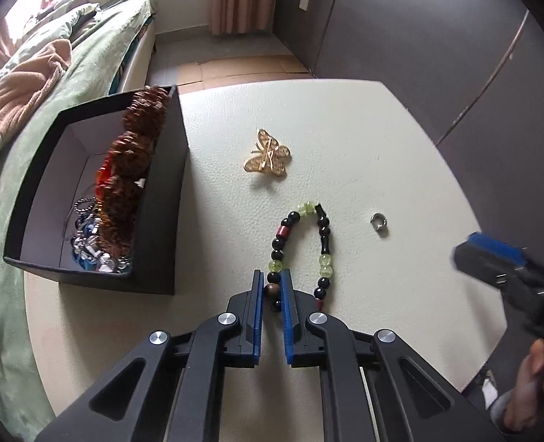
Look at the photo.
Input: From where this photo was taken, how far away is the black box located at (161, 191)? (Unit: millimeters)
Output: 103 millimeters, roughly.
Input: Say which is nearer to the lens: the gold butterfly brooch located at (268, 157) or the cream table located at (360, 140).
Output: The gold butterfly brooch, it seems.
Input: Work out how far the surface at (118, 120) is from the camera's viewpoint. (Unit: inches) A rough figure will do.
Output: 5 inches from the camera.
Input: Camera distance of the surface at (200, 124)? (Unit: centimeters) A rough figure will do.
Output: Roughly 17 centimeters.
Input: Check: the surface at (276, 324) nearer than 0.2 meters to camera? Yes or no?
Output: Yes
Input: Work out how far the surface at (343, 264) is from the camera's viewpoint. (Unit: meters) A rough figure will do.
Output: Roughly 0.14 meters.
